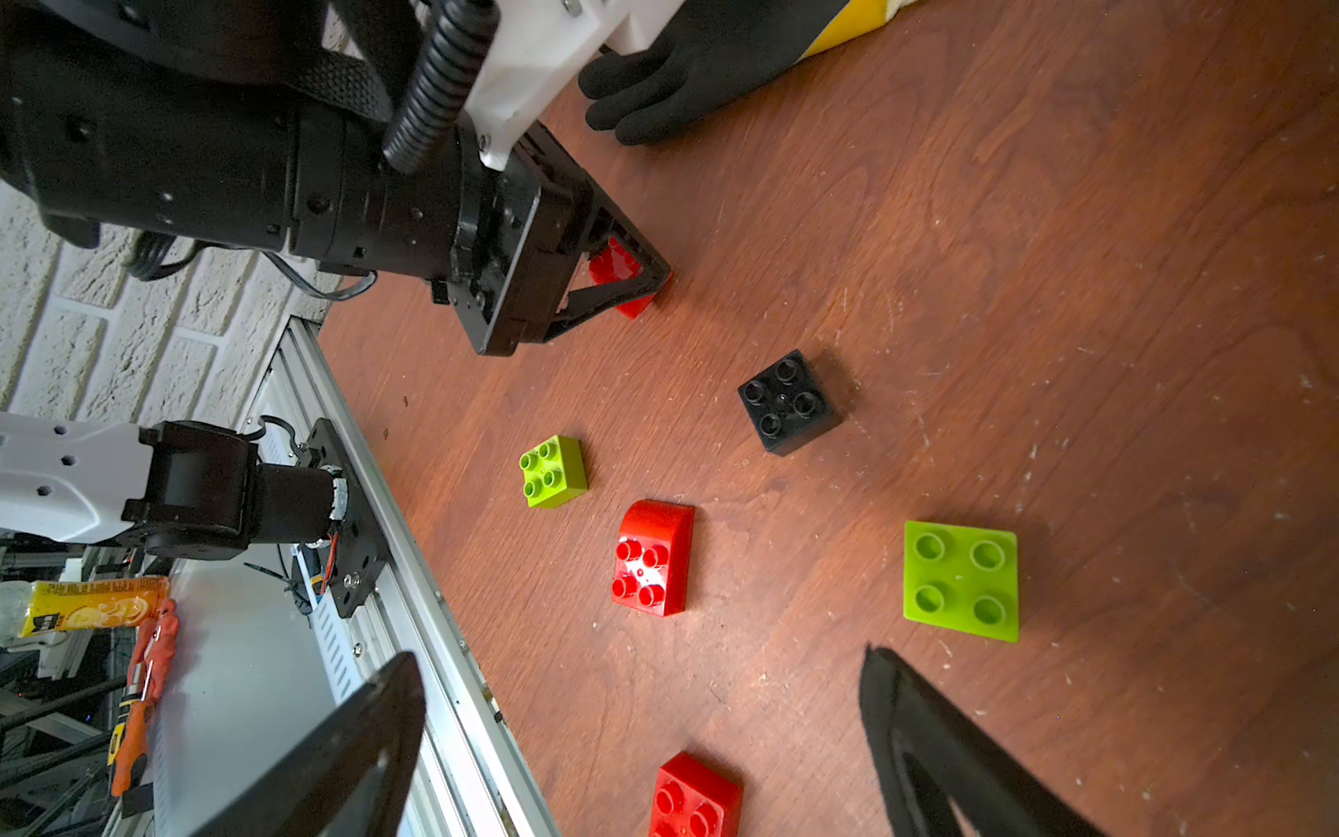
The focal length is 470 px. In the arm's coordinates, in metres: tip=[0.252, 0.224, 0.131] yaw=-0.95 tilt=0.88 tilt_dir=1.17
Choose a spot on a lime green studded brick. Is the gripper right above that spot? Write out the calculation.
Lime green studded brick: pixel (959, 577)
Where the gripper would land: (809, 609)
Offset right in the image ≈ 0.055 m
Offset up in the image ≈ 0.015 m
Image right, in the arm's axes = (cos(yaw), sin(yaw)) = (cos(-0.95), sin(-0.95)) = (0.582, -0.813)
Image up, in the arm's axes = (-sin(yaw), cos(yaw)) = (0.813, 0.582)
Move = offset right · image right + offset up · image up = 0.055 · (0.582, -0.813) + 0.015 · (0.813, 0.582) = (0.044, -0.036) m
Goal = tip + move = (0.252, 0.224) + (0.044, -0.036) = (0.296, 0.188) m
Length of the move = √(0.044² + (-0.036)²) = 0.057 m
Lined up (within 0.02 m)? 0.057 ≥ 0.02, so no
